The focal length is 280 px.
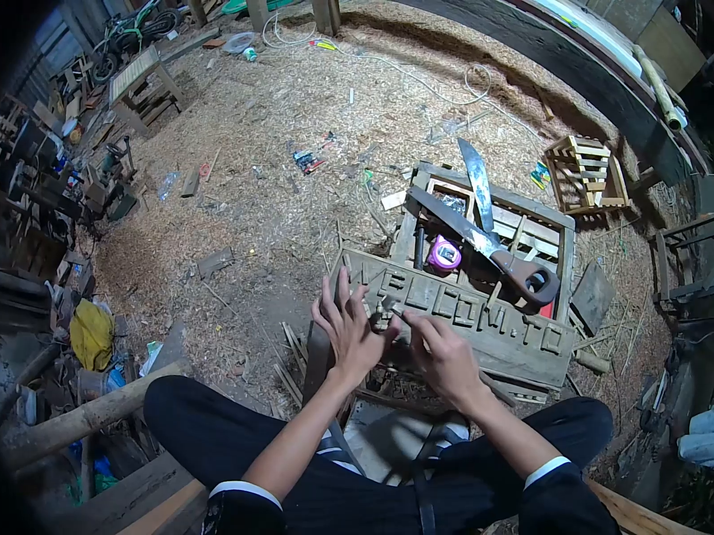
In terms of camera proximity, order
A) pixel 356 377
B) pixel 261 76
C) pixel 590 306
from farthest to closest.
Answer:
pixel 261 76
pixel 590 306
pixel 356 377

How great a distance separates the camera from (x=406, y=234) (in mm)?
503

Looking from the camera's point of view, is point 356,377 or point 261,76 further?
point 261,76

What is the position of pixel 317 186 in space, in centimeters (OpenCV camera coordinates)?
(-14.3, -29.0, 95.3)

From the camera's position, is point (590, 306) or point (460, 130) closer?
point (590, 306)

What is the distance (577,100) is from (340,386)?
1646 mm

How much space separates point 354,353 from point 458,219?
0.994 feet

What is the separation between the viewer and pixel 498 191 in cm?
51.0

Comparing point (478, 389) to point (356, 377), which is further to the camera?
point (356, 377)

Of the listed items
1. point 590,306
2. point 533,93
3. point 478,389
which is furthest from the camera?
point 533,93

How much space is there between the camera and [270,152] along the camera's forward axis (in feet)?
3.260

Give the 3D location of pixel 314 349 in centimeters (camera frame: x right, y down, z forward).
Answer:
(-13.0, 24.7, 80.0)

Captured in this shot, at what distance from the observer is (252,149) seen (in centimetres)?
100.7

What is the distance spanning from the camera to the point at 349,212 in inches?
36.72

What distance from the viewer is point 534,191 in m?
0.925

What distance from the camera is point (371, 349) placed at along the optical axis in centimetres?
41.4

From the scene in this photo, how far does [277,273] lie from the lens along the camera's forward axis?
35.45 inches

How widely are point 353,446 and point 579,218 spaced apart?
122.6 centimetres

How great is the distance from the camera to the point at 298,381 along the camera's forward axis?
2.649 ft

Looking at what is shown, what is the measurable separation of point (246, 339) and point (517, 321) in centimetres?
79.3

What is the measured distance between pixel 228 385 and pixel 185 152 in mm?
1038

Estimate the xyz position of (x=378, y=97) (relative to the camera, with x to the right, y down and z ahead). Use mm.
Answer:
(77, -751, 1040)

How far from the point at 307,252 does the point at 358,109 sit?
64.1 cm
